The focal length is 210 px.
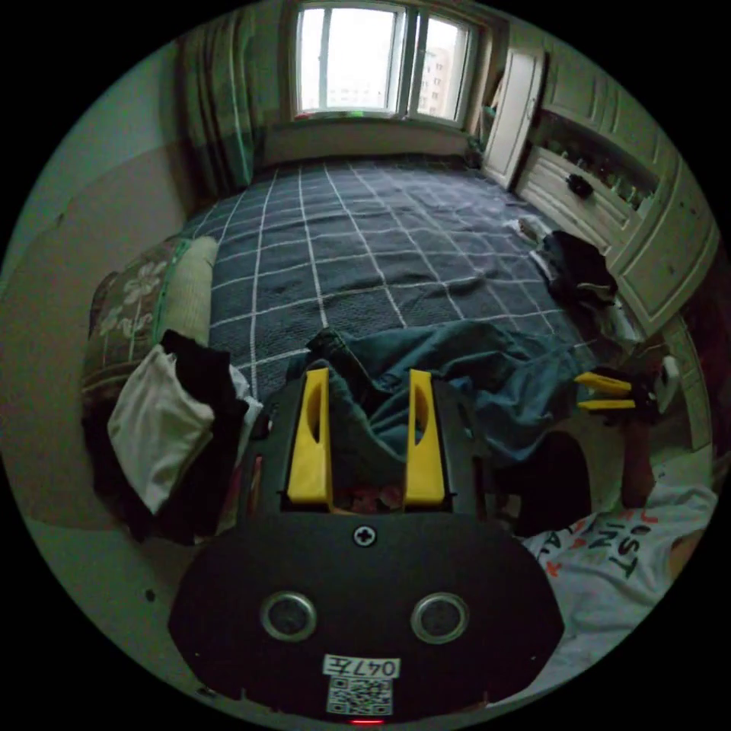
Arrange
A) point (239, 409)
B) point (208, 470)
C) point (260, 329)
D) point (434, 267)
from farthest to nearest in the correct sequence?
1. point (434, 267)
2. point (260, 329)
3. point (239, 409)
4. point (208, 470)

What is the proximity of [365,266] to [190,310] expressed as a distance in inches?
20.06

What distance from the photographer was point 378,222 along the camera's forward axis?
2.495 feet

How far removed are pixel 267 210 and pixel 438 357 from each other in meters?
1.064

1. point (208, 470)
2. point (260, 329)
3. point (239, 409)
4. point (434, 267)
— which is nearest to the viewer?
point (208, 470)

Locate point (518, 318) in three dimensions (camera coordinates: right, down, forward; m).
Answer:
(0.486, -0.172, 0.598)

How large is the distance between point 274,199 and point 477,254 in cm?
107.6

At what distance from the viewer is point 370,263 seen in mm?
626

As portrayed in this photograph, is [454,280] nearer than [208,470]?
No

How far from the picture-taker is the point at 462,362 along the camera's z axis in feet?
1.478

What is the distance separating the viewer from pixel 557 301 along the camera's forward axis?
674 millimetres

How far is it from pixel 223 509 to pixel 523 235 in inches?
61.92

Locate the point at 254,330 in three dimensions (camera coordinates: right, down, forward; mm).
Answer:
(-299, -106, 507)

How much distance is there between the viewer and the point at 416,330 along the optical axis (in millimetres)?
469

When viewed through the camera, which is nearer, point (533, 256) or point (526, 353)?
point (526, 353)

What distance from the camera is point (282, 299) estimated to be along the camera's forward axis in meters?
0.554

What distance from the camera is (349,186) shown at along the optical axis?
37.44 inches

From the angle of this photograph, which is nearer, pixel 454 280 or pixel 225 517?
pixel 225 517

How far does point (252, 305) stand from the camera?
54.2cm

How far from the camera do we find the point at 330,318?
53.2cm

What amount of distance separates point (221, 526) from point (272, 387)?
0.301 m

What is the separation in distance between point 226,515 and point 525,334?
0.878 m

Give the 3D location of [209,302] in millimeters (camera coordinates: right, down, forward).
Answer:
(-459, -195, 498)
